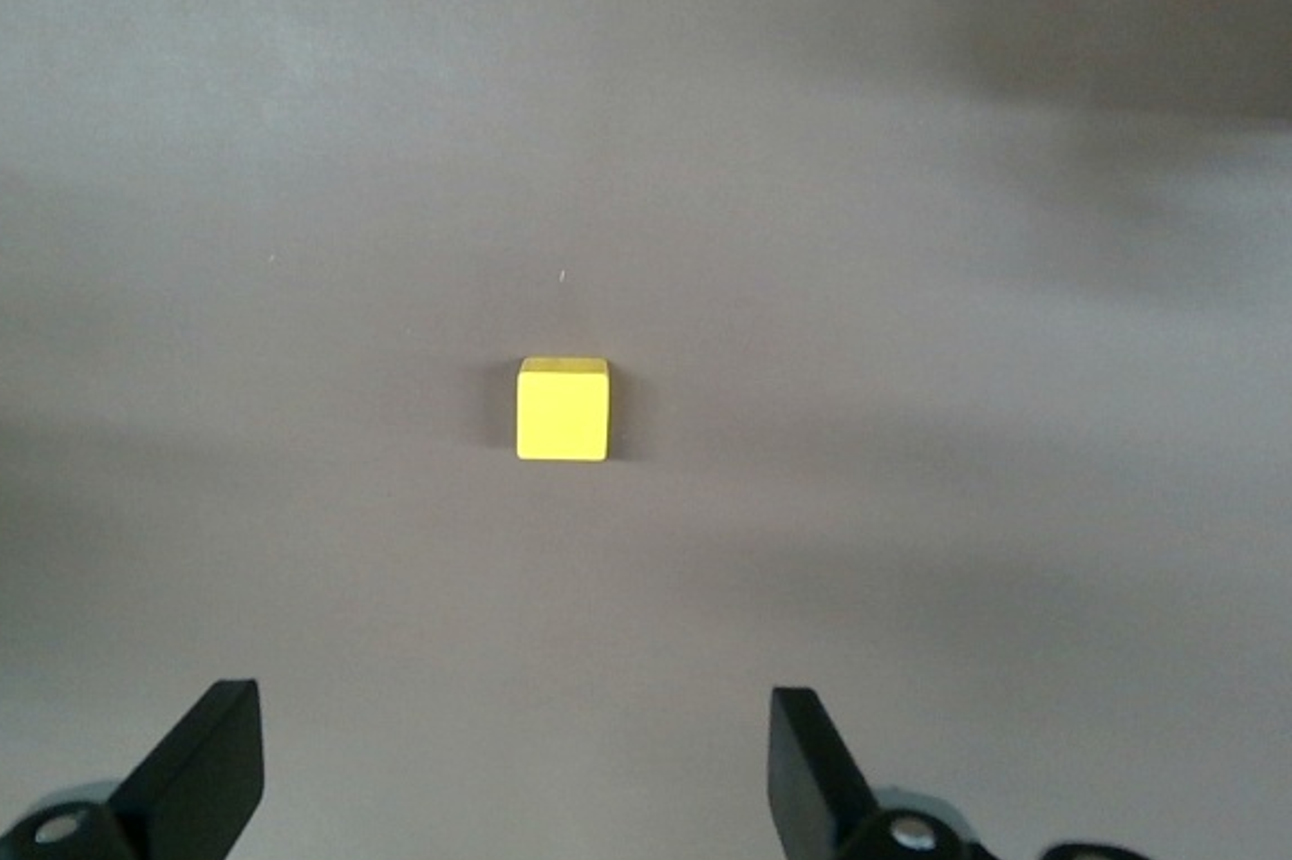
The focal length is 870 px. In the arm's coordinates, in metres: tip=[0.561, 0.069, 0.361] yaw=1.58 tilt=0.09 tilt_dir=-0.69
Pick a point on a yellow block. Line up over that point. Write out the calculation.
Yellow block: at (563, 390)
Spot straight below the gripper: (589, 396)
Gap right in the picture ≈ -0.015 m
Gap up in the picture ≈ 0.003 m
Picture right, in the arm's axes = (cos(yaw), sin(yaw)) = (cos(1.58), sin(1.58)) = (-0.009, 1.000)
Picture up, in the arm's axes = (-sin(yaw), cos(yaw)) = (-1.000, -0.009)
Move = gap right × picture right + gap up × picture up = -0.015 × (-0.009, 1.000) + 0.003 × (-1.000, -0.009) = (-0.003, -0.015) m
Target = tip + move = (0.561, 0.069) + (-0.003, -0.015) = (0.558, 0.054) m
Distance to move = √((-0.003)² + (-0.015)²) = 0.015 m
Already lined up (within 0.02 m)? 0.015 < 0.02, so yes
